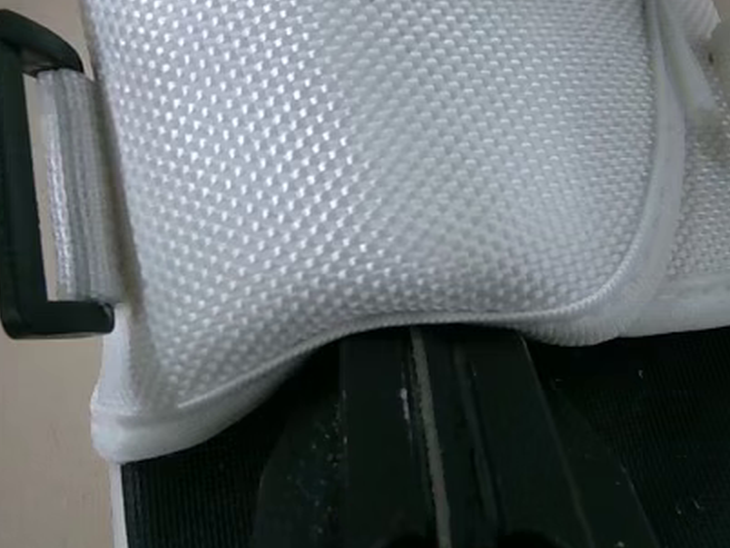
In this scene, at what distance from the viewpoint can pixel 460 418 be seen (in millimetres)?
63

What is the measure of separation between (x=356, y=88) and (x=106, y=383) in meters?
0.04

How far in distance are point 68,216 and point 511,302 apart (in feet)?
0.15

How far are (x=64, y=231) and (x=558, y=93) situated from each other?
0.06 m

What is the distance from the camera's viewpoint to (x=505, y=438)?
0.203 feet

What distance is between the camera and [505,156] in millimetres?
73

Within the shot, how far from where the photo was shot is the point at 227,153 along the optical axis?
7.2 cm

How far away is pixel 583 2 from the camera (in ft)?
0.28

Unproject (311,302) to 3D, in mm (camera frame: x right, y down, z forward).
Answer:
(-5, 3, 68)

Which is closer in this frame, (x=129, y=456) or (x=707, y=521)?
(x=129, y=456)

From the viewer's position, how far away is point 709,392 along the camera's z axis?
0.10 metres

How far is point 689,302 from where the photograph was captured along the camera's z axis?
89 mm

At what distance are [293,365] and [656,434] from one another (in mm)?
57

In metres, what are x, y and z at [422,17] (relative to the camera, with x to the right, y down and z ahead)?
(0.006, -0.027, 0.074)

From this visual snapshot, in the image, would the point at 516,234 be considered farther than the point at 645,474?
No

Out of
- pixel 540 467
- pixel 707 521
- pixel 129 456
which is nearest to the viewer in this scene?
pixel 540 467

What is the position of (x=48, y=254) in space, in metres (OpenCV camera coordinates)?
(-0.032, -0.002, 0.071)

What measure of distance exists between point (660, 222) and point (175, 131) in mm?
56

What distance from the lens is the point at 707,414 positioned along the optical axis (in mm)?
105

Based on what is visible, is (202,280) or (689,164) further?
(689,164)

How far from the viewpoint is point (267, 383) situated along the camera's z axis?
0.07 meters

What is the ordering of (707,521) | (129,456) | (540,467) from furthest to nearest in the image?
(707,521) > (129,456) > (540,467)
